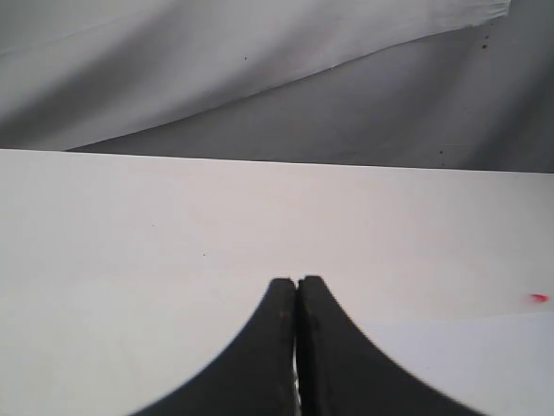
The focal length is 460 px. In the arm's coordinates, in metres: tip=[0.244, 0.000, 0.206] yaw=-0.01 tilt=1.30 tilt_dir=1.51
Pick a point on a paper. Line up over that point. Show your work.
Paper: at (482, 350)
Going straight down, the gripper lands: below the picture
Error right in the picture ≈ 0.231 m
Error up in the picture ≈ 0.199 m
Picture right, in the arm's axes = (cos(yaw), sin(yaw)) = (cos(-0.01), sin(-0.01)) = (1.000, -0.010)
Picture up, in the arm's axes = (-sin(yaw), cos(yaw)) = (0.010, 1.000)
Move = error right × picture right + error up × picture up = 0.231 × (1.000, -0.010) + 0.199 × (0.010, 1.000) = (0.233, 0.197) m
Target = tip + move = (0.244, 0.000) + (0.233, 0.197) = (0.477, 0.197) m
Length of the move = √(0.233² + 0.197²) = 0.305 m
Lined up to begin with (within 0.02 m)? 0.305 ≥ 0.02, so no
